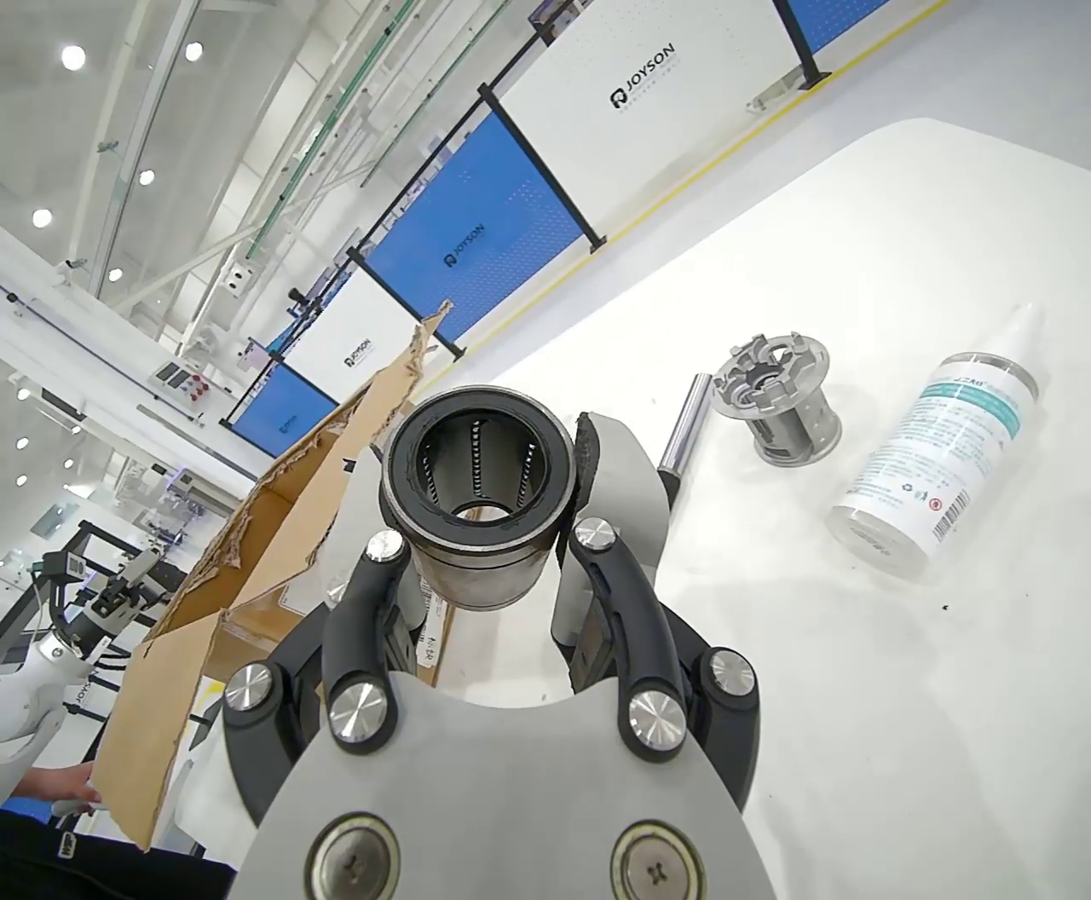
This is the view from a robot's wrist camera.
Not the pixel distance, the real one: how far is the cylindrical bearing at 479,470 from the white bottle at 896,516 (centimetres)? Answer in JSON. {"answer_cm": 15.3}
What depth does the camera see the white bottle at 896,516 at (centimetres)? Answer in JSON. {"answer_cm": 14.0}
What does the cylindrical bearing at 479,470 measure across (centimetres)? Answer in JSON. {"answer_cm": 4.6}
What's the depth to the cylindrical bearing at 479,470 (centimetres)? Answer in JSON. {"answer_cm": 13.1}
